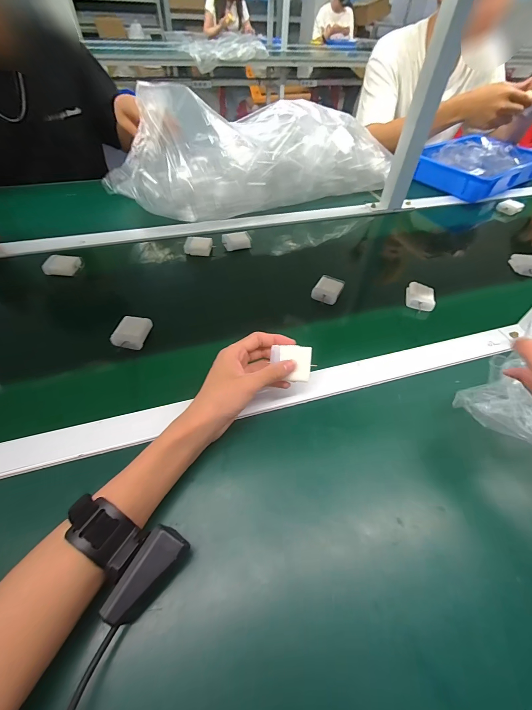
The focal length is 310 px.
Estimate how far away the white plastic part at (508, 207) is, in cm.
77.0
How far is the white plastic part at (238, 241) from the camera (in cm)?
61.4
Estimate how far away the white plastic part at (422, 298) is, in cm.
52.2
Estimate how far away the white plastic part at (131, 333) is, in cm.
44.5
